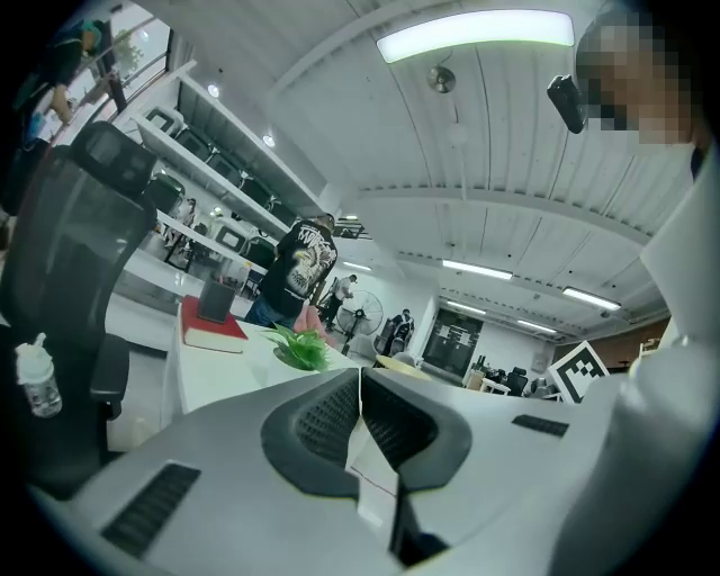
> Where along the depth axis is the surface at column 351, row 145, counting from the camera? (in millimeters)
1945 mm or so.
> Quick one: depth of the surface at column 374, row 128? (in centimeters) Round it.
The camera is 159 cm from the surface at column 374, row 128.
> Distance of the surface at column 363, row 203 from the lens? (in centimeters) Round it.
Around 293 cm.
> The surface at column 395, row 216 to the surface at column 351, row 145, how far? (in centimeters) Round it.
approx 151 cm
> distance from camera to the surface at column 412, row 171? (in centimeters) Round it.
I'd say 199 cm.
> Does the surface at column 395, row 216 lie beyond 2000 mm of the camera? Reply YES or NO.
YES
